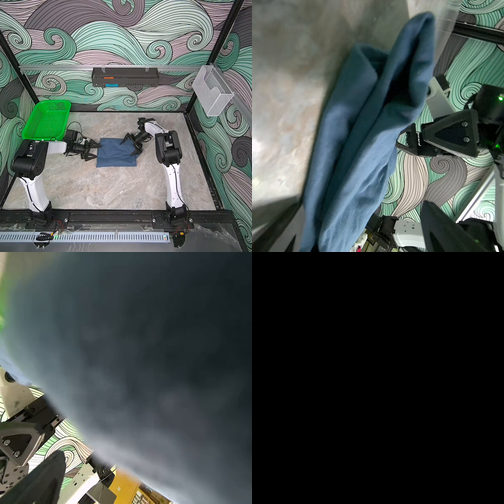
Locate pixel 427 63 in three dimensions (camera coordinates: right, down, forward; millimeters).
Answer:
(23, -28, 71)

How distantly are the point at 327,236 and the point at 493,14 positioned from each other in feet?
2.479

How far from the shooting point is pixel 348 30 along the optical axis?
0.205 feet

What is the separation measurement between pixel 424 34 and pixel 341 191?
0.091 metres

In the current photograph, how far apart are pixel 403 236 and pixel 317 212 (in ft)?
1.600

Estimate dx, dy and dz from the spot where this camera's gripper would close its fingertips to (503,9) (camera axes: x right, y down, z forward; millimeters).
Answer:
(411, -404, 418)

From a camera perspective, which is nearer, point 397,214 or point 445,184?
point 445,184

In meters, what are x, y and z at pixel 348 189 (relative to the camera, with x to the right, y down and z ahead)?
(-0.019, 0.037, 0.087)

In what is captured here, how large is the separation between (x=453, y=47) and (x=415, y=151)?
58.4 cm

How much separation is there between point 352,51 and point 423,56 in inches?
1.34

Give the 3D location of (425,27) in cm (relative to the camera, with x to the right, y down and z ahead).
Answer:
(2.1, -4.2, 6.8)

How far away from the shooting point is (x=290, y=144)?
59 millimetres

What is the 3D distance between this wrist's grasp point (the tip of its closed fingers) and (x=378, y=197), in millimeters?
53

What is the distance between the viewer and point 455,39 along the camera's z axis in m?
0.672

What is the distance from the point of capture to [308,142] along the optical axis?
7.0 centimetres

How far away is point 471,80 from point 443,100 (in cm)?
51.0

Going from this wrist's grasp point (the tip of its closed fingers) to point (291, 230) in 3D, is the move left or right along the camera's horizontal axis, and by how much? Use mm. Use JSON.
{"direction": "left", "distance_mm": 36}

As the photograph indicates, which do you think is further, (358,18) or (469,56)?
(469,56)

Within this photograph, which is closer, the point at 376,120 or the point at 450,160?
the point at 376,120

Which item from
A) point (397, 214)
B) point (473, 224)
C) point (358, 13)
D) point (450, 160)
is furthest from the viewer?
point (397, 214)

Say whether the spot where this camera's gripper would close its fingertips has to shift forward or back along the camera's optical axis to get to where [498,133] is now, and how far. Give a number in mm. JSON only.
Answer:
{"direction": "forward", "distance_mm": 189}

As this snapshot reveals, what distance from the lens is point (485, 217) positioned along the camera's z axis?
729 mm

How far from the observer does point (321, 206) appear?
9.5cm

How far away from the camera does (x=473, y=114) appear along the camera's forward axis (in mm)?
221

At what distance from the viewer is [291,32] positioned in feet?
0.134

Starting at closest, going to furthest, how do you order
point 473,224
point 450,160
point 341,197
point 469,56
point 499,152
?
point 341,197 → point 499,152 → point 473,224 → point 469,56 → point 450,160

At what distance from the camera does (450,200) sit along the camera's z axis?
775 millimetres
